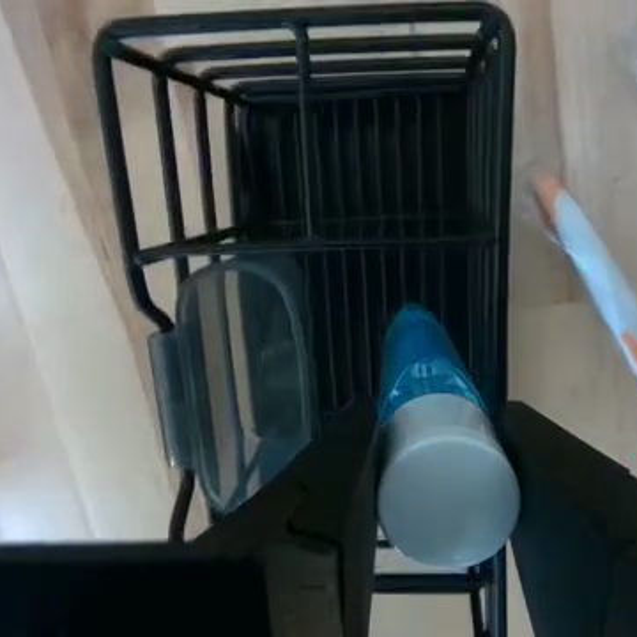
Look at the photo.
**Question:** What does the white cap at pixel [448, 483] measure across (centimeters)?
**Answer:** Roughly 1.9 cm.

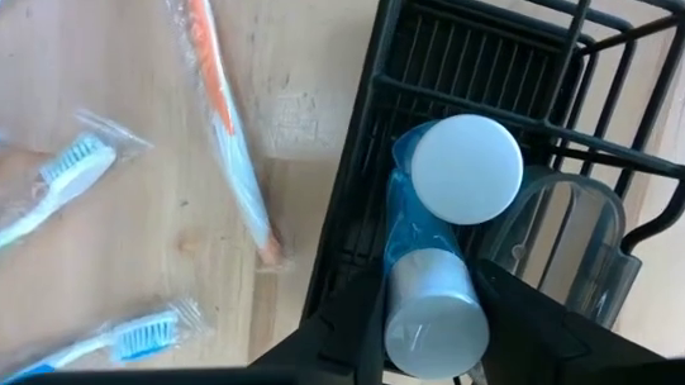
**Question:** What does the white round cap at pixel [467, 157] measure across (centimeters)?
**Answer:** Roughly 2.1 cm.

